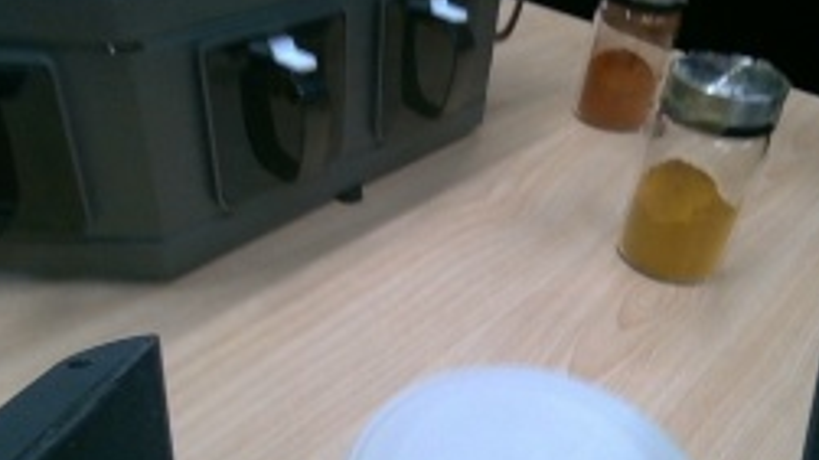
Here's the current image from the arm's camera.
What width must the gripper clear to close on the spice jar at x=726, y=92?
Roughly 0.056 m
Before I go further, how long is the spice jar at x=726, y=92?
Roughly 0.117 m
